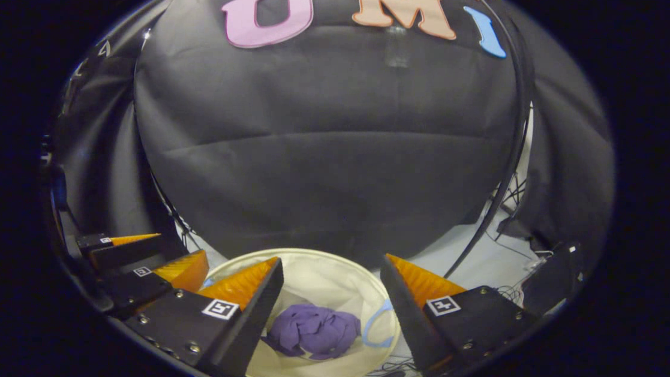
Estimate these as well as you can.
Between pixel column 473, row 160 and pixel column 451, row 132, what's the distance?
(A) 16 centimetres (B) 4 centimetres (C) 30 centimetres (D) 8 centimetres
(A)
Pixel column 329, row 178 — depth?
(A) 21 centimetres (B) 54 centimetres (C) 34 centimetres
(B)
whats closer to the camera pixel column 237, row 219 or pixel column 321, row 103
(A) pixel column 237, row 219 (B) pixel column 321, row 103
(B)
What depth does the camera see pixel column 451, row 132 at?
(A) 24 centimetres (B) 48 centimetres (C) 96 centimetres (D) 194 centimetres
(B)
